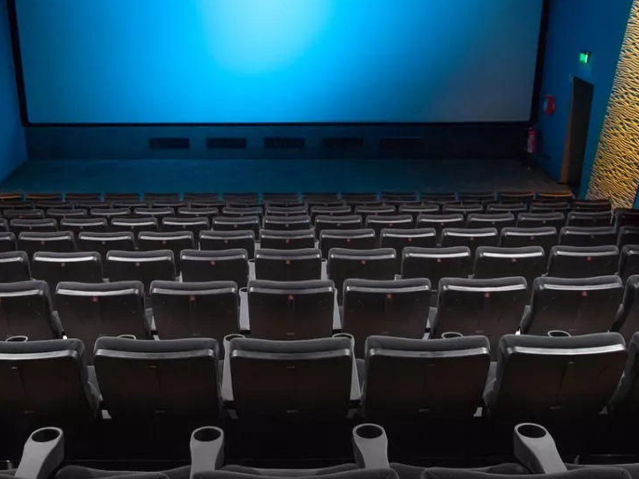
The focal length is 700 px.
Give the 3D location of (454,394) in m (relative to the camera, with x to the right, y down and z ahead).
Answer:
(0.53, 0.62, 2.81)

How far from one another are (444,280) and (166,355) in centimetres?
169

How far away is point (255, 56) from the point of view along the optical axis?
12072 millimetres

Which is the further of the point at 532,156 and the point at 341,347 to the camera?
the point at 532,156

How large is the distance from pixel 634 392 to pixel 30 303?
2897 millimetres

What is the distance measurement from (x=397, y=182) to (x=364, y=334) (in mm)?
8102

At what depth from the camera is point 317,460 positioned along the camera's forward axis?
2838mm

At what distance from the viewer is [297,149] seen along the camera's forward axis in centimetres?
1279

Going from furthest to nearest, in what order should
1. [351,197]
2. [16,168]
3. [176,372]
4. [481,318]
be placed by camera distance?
[16,168]
[351,197]
[481,318]
[176,372]

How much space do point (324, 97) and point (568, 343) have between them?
33.4ft

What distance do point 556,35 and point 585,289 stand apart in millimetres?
9253

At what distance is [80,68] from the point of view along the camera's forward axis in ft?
39.3

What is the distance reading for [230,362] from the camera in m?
2.61

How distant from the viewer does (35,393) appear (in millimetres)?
2677

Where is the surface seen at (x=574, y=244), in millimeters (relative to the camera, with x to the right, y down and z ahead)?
(2021, 41, 5674)

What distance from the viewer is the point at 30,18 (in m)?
11.7

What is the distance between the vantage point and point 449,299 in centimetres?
367

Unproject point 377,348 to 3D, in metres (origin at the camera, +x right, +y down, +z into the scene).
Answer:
(0.22, 0.42, 2.69)

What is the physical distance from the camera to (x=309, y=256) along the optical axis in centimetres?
469

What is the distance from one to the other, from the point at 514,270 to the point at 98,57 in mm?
9528

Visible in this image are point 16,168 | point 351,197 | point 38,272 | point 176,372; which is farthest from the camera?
point 16,168

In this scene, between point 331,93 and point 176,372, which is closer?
point 176,372

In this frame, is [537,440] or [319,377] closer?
[537,440]
